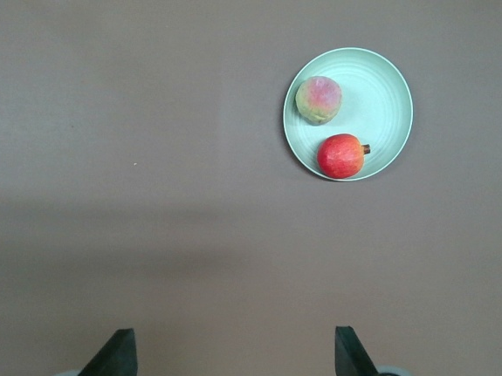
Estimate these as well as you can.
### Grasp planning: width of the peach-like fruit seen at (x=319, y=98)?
Approximately 7.3 cm.

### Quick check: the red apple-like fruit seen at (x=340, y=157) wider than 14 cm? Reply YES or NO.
NO

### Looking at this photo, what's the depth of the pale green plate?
It's 58.4 cm away.

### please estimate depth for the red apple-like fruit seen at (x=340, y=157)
Maybe 54.8 cm.

